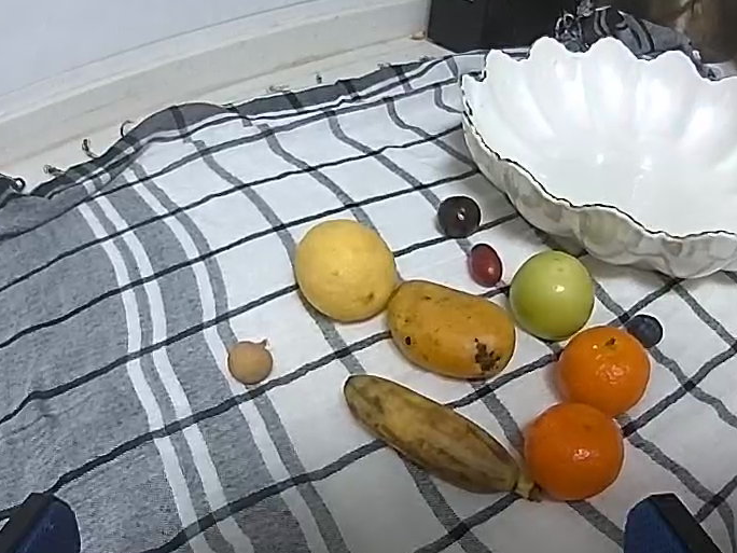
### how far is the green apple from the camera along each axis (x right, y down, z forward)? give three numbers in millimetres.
[107, -7, 343]

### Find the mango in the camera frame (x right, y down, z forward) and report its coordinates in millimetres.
[50, 9, 328]

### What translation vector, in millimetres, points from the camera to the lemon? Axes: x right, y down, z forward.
[-2, -21, 351]

